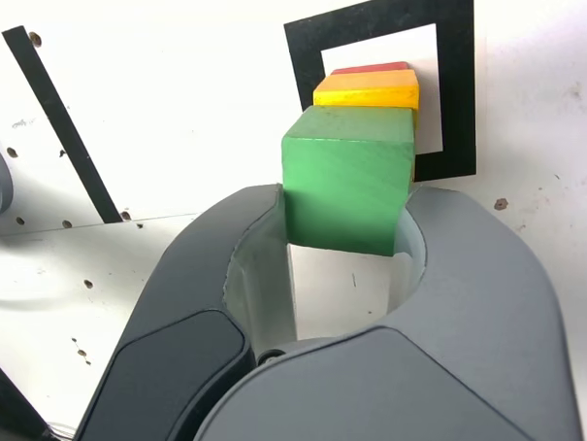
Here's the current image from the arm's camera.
A string stretched from the yellow cube at 367,90 to the green cube at 346,175 would measure 0.052 m.
Out of point 378,297 and the yellow cube at 367,90, the one further from the camera is point 378,297.
Of point 22,200 and the green cube at 346,175, the one farther from the camera is point 22,200.
Relative to the camera, point 218,28 sits at a depth of 0.221 m.
